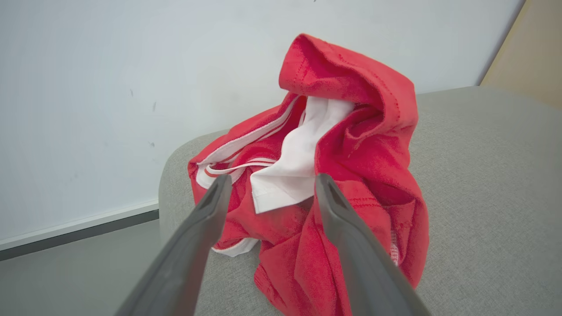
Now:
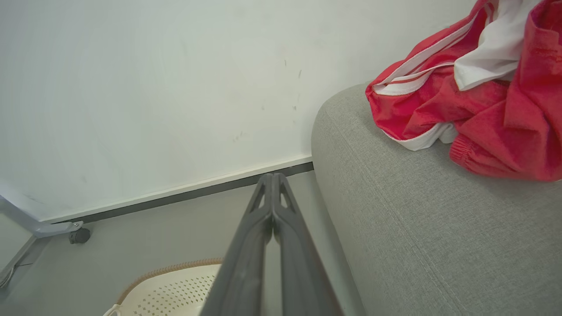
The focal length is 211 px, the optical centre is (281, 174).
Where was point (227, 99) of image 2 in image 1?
[44, 129]
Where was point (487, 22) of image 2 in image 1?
[301, 118]
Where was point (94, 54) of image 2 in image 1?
out of view
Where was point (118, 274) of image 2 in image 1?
out of view
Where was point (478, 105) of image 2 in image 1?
[276, 234]
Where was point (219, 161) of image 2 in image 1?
[43, 207]
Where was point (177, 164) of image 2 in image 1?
out of view
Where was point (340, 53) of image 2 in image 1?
[204, 91]
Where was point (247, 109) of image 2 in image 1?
[80, 144]
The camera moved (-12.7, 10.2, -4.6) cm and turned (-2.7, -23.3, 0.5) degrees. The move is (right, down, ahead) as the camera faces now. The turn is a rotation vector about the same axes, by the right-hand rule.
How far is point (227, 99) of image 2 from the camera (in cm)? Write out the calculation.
In image 1: (44, 129)
Lens distortion: too large to triangulate
Depth ≈ 58.4 cm
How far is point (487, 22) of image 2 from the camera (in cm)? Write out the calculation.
In image 1: (301, 118)
Lens distortion: too large to triangulate
Depth ≈ 19.5 cm
